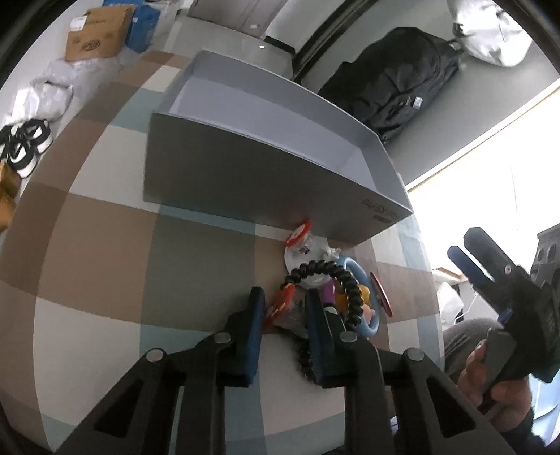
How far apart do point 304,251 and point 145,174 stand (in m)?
0.105

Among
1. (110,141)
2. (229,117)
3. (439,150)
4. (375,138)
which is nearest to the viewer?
(110,141)

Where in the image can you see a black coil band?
[341,280]

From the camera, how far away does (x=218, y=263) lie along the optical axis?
121 mm

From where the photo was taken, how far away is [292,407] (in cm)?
9.8

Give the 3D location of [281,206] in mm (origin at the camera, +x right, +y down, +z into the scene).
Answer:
(1, -13, 131)

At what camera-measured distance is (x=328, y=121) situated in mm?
181

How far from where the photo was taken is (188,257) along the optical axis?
0.114m

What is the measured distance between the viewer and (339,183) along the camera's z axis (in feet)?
0.377

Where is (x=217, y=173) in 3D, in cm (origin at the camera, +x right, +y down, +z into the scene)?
(-3.0, -2.6, 10.1)

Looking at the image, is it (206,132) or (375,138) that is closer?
(206,132)

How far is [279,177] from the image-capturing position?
108mm

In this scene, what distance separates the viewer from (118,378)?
6.4 cm

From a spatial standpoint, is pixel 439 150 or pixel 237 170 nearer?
pixel 237 170

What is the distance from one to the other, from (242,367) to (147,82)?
0.237 meters

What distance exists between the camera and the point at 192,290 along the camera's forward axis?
0.106 meters

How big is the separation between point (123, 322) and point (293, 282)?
0.095 m

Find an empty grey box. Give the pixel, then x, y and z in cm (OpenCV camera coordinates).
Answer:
[255, 165], at (-1.1, -2.9, 9.9)

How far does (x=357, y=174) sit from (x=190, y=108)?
164 millimetres
